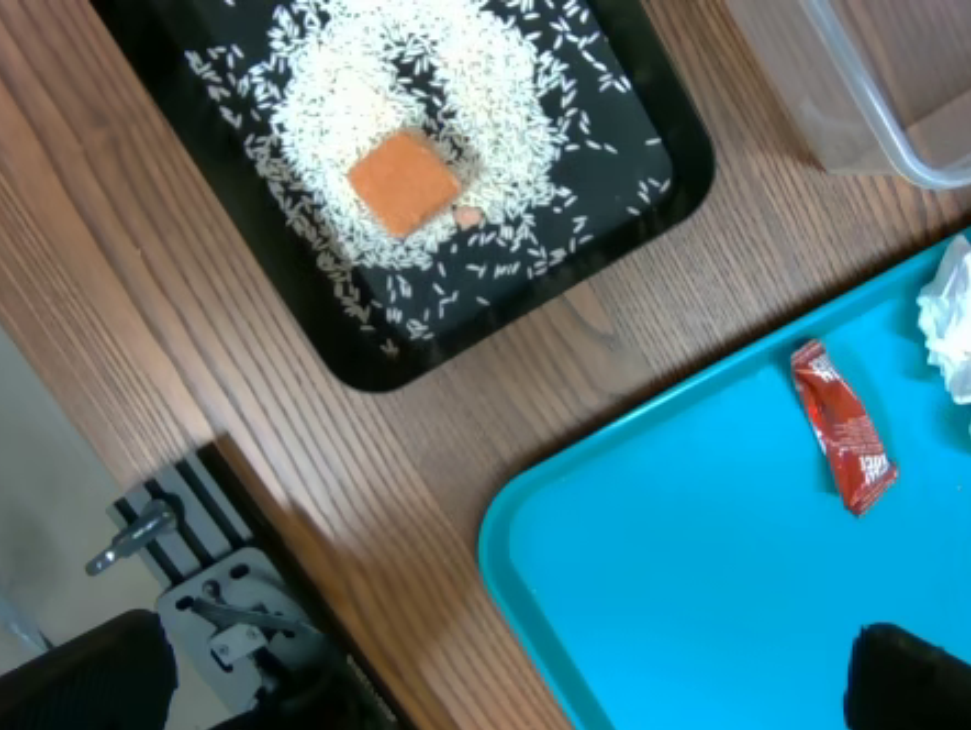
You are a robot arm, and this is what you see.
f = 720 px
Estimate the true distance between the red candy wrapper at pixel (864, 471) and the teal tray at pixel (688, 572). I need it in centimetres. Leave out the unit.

9.8

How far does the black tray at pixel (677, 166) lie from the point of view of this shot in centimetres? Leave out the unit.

32.1

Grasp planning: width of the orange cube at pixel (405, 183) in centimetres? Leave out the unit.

3.6

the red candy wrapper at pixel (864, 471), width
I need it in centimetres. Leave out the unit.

2.4

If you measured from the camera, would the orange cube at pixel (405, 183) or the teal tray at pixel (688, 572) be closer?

orange cube

